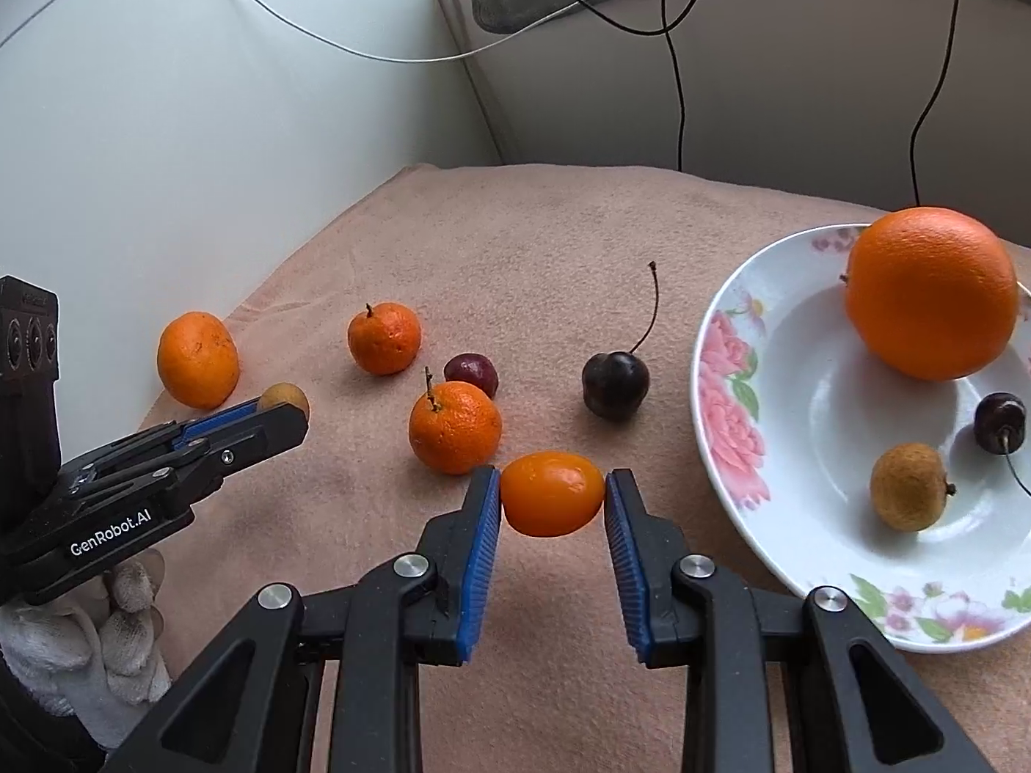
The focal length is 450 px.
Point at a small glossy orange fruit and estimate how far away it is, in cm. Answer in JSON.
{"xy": [553, 493], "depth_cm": 11.1}
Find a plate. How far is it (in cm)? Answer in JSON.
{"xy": [794, 411], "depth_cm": 14.7}
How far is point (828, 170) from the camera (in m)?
0.32
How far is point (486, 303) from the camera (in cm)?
24.9
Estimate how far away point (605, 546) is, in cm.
14.3
